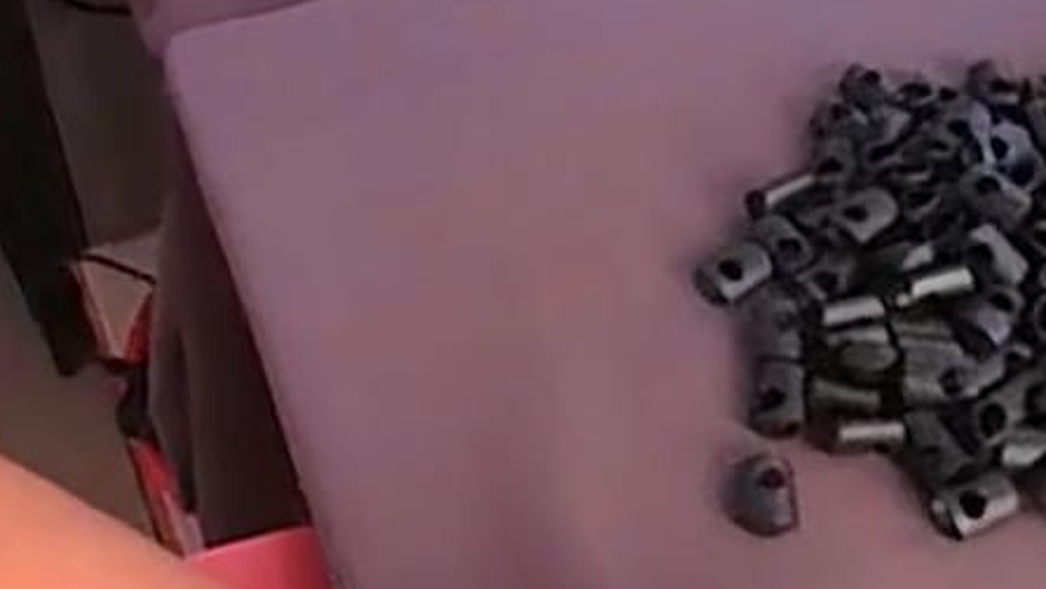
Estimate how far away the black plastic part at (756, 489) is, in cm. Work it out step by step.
Endpoints: (760, 452), (760, 537)
Actual size ~ 2.2 cm
Apparent size = 537 - 452 = 85 px
Focal length ~ 1440 px
Distance = focal length * actual size / apparent size = 1440 * 2.2 / 85 = 37.3 cm
